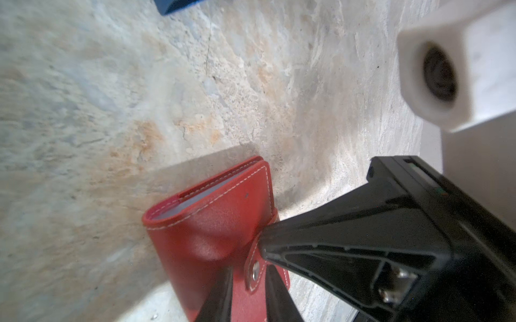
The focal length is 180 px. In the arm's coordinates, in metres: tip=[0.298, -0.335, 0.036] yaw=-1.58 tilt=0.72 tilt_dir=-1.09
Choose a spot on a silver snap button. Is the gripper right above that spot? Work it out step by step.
Silver snap button: at (255, 269)
Spot straight below the gripper: (237, 264)
Offset right in the picture ≈ 0.013 m
Offset up in the picture ≈ -0.009 m
Picture right, in the arm's axes = (cos(yaw), sin(yaw)) = (cos(-1.58), sin(-1.58)) = (-0.009, -1.000)
Picture up, in the arm's axes = (-sin(yaw), cos(yaw)) = (1.000, -0.009)
Move = offset right · picture right + offset up · picture up = 0.013 · (-0.009, -1.000) + (-0.009) · (1.000, -0.009) = (-0.009, -0.013) m
Goal = tip + move = (0.298, -0.335) + (-0.009, -0.013) = (0.289, -0.348) m
Distance to move = √((-0.009)² + (-0.013)²) = 0.016 m
Lined up (within 0.02 m)? 0.016 < 0.02, so yes
